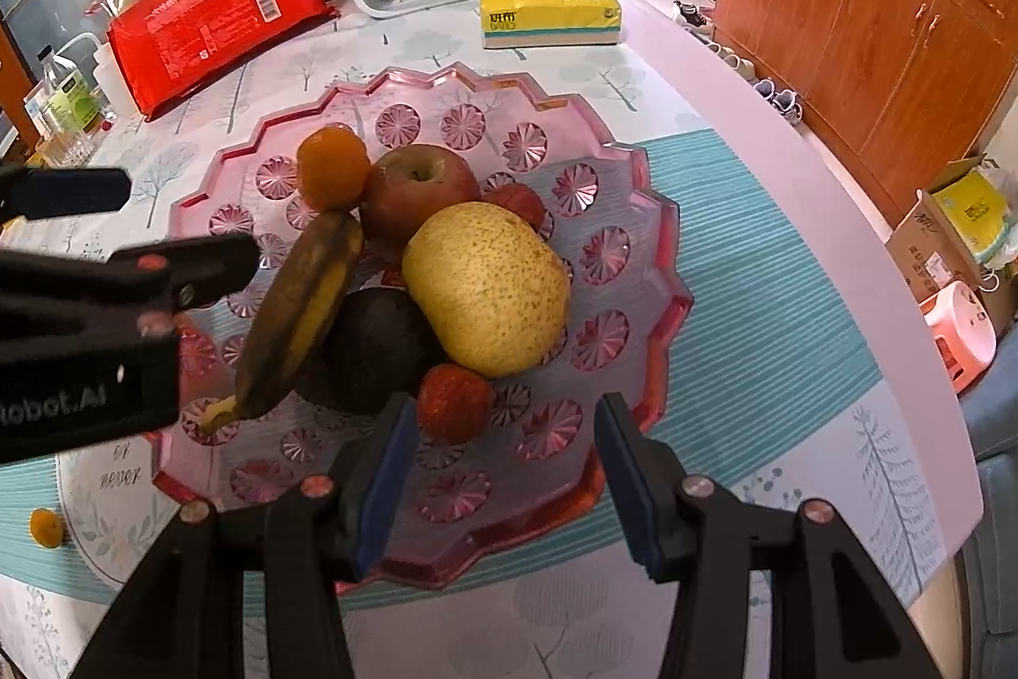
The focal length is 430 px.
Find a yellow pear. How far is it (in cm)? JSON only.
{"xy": [489, 286], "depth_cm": 15.4}
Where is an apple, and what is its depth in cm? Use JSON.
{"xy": [415, 181], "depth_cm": 20.4}
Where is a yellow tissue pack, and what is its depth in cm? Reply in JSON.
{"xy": [525, 9], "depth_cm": 34.2}
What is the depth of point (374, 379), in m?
0.17
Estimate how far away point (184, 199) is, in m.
0.21
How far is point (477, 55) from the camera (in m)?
0.38
